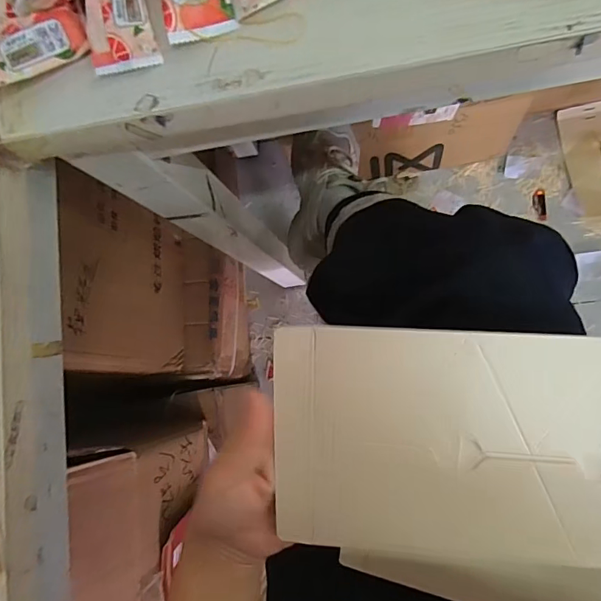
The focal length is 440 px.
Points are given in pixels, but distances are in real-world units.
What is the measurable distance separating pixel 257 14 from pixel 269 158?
777 mm

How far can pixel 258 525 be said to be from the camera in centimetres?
24.1

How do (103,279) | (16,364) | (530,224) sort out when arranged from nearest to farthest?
(16,364) < (530,224) < (103,279)

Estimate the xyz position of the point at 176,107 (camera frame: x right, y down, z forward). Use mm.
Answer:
(-71, -111, 266)

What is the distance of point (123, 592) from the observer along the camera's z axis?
0.470 meters

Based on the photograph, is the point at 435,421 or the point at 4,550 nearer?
the point at 435,421

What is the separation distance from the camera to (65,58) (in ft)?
0.894

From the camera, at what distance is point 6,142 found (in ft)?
0.923

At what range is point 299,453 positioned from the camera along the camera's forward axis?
0.749 ft

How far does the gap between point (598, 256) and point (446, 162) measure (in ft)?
1.173

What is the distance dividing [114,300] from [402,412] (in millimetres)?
435

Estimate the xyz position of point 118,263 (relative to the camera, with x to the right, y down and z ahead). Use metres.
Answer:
(-0.225, -0.045, 0.566)

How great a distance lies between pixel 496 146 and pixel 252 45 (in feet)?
2.520

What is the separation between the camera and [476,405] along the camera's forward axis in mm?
210

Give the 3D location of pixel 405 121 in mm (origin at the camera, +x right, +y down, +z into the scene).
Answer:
(176, -295, 745)

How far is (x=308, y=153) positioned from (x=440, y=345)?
507mm

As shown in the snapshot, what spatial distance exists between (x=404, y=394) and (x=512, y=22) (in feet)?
0.647

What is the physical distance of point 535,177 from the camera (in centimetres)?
90.9

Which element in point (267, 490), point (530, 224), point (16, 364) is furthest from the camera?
point (530, 224)

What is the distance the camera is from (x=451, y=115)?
2.450 feet

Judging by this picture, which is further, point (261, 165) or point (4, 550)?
point (261, 165)

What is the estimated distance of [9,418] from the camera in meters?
0.264

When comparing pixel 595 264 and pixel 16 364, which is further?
pixel 595 264
